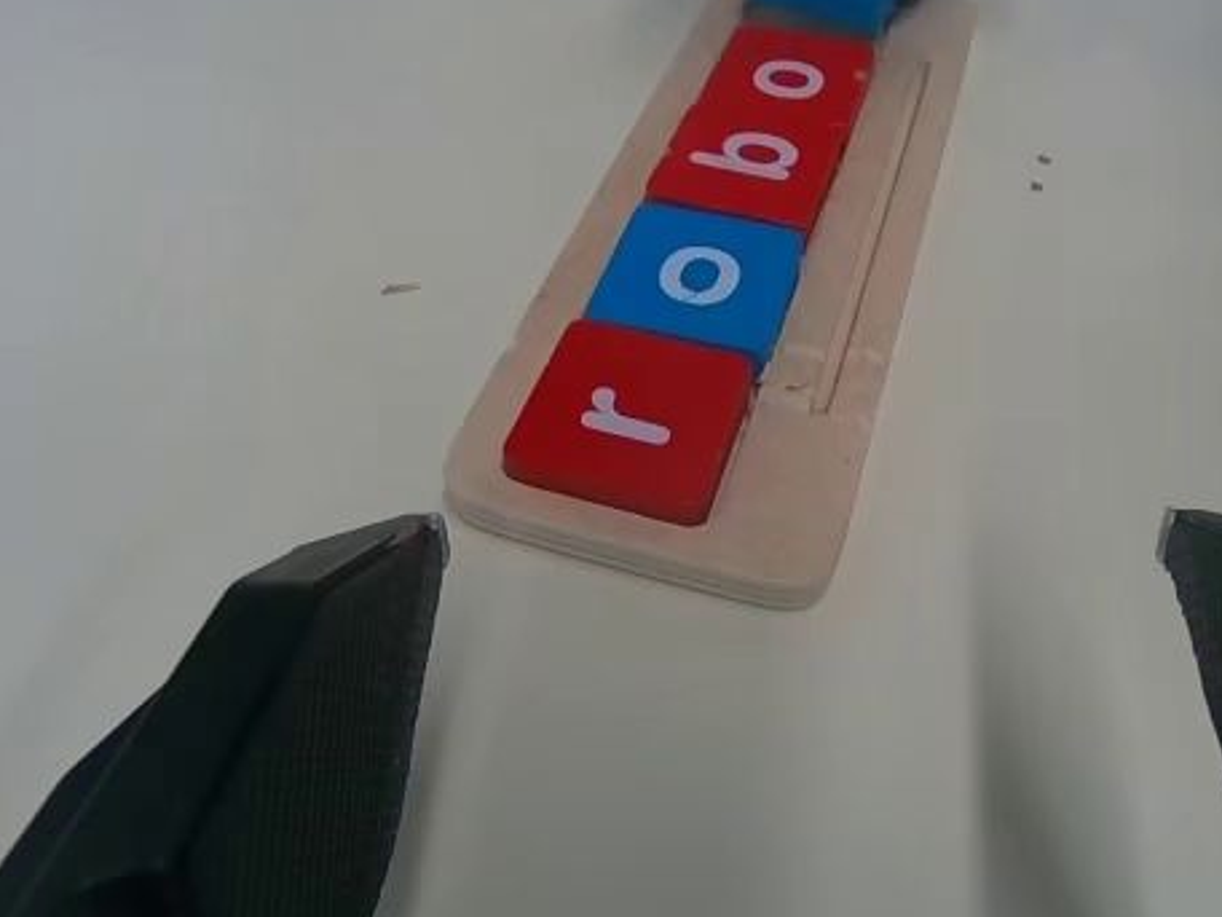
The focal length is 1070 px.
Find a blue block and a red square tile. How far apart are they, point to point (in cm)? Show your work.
Blue block: at (695, 274), depth: about 18.2 cm
Red square tile: at (628, 422), depth: about 16.1 cm
Gap in the image plane: about 2.8 cm
Depth gap = 18.2 - 16.1 = 2.1 cm
Straight-line distance = sqrt(gap in the image plane^2 + depth gap^2) = sqrt(2.8^2 + 2.1^2) = 3.5 cm
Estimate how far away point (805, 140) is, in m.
0.208
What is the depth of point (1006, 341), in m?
0.194
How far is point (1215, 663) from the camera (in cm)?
9.5
